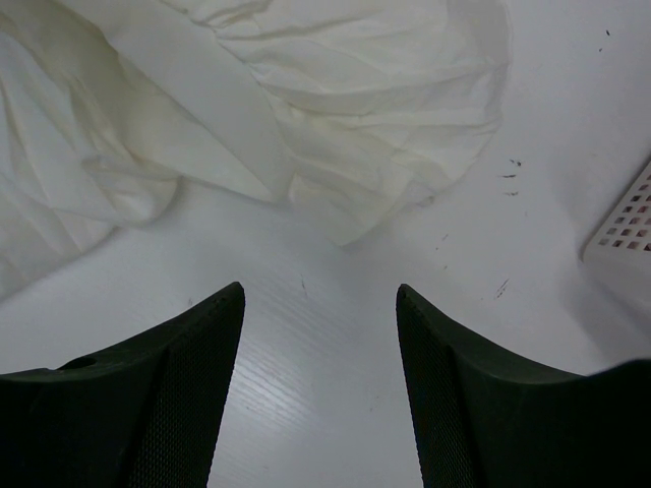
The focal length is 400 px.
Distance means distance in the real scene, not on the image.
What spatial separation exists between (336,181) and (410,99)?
0.219 feet

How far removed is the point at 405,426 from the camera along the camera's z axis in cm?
31.8

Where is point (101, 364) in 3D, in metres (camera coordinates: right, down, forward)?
(-0.044, 0.023, 0.075)

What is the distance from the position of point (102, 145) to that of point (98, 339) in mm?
116

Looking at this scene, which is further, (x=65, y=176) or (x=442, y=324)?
(x=65, y=176)

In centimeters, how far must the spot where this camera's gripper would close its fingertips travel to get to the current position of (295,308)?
12.3

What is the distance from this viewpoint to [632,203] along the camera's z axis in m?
0.304

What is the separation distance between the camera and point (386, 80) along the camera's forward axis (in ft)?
0.620

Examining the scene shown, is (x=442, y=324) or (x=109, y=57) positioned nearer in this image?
(x=442, y=324)

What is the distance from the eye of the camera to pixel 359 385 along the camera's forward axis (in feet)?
0.972

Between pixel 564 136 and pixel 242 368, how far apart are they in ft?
0.943

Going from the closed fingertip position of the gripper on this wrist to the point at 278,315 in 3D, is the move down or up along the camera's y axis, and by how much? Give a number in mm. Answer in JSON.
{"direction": "down", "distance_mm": 30}

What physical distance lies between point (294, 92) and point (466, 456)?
160 millimetres

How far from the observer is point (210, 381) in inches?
4.28

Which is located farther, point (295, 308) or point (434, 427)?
point (295, 308)

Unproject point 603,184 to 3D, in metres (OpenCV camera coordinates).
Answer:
(0.218, -0.046, 0.319)

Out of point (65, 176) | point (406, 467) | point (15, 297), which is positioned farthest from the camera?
point (406, 467)

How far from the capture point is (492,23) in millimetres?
261

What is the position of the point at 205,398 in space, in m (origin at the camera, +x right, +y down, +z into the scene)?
(-0.034, 0.042, 0.105)

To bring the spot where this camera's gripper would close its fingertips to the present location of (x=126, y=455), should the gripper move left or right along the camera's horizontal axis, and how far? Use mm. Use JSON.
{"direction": "left", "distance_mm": 30}

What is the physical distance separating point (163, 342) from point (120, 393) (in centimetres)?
2.6

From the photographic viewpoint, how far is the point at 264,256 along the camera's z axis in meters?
0.253

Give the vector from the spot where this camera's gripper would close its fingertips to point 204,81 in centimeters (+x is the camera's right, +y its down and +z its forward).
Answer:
(-5.1, -8.9, 2.5)

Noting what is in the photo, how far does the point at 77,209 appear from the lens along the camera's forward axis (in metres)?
0.198

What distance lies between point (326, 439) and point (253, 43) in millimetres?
269

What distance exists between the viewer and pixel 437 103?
0.692 ft

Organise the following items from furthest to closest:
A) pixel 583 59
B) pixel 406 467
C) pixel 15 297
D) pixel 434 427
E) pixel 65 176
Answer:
pixel 406 467 > pixel 583 59 > pixel 15 297 > pixel 65 176 > pixel 434 427
